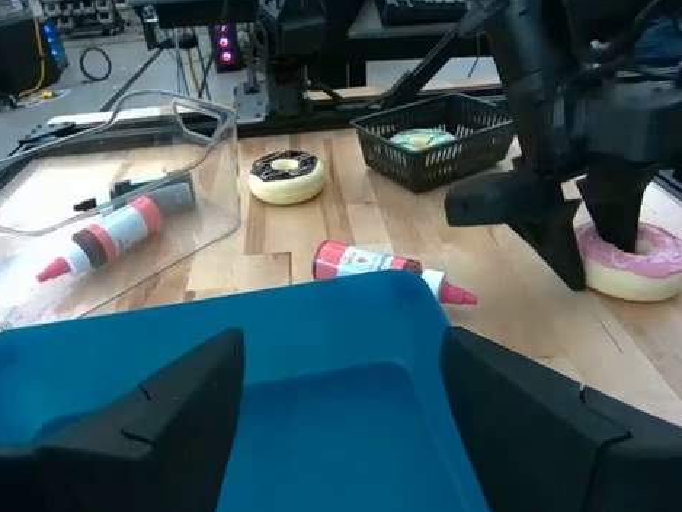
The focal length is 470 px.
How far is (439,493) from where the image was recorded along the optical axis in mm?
239

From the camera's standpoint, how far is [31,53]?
12.311 feet

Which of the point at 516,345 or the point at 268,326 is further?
the point at 516,345

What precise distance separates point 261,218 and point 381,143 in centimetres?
14.9

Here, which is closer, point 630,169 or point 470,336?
point 470,336

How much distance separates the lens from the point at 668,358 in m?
0.309

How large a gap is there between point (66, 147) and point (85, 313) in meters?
0.379

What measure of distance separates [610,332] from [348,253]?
0.603 feet

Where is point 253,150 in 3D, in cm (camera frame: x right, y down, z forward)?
(-11.4, -13.6, 60.5)

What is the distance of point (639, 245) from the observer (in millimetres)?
367

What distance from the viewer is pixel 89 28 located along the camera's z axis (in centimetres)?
467.3

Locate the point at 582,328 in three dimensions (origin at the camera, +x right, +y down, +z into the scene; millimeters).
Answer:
(163, 49, 332)

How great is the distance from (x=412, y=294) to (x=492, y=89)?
0.519 m

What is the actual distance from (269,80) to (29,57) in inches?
168.86

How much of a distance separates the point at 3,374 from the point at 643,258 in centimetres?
41.9

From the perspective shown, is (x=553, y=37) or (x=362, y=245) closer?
(x=553, y=37)

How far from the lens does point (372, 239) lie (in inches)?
16.89

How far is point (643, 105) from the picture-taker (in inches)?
11.03

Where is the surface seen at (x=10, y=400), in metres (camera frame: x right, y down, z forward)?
(-0.191, 0.084, 0.254)

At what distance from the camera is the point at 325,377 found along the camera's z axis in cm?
30.1

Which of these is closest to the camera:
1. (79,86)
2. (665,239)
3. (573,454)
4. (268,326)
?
(573,454)

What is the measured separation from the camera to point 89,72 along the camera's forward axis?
4260 millimetres

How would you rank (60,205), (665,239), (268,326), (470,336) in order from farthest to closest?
(60,205) > (665,239) > (268,326) > (470,336)
